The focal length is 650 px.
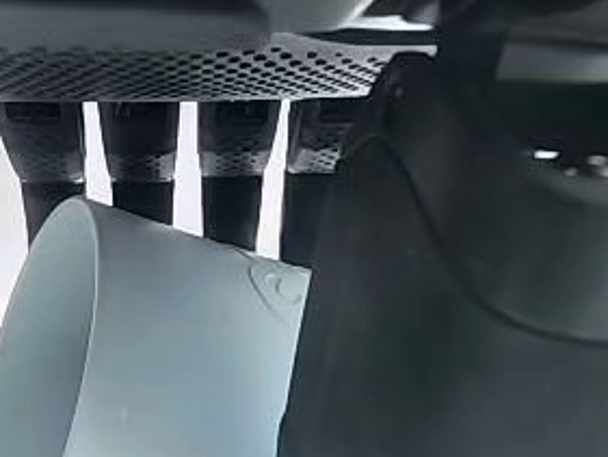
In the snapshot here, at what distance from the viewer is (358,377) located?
2.87 inches

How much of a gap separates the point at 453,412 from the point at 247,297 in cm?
5.1

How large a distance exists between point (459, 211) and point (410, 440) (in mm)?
26

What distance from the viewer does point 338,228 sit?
2.93 inches

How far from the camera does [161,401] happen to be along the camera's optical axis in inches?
3.84

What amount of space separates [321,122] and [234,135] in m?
0.022

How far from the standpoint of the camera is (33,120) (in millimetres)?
127

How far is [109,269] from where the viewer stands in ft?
0.330

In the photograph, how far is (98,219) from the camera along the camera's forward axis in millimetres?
111

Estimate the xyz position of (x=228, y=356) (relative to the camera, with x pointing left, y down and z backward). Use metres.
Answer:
(0.012, 0.021, -0.104)

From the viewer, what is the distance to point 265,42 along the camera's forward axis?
0.229 ft

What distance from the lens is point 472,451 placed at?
6.9 cm

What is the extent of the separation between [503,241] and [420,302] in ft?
0.034

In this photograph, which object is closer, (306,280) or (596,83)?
(596,83)

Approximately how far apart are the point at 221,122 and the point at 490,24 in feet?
0.301

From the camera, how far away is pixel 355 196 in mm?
72

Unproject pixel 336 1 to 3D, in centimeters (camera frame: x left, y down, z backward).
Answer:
(-0.3, -2.0, -6.0)

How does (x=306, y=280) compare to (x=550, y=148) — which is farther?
(x=306, y=280)

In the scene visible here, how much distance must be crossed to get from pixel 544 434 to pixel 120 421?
0.058 metres

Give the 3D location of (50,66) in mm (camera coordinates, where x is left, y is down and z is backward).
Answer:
(36, -23, -89)
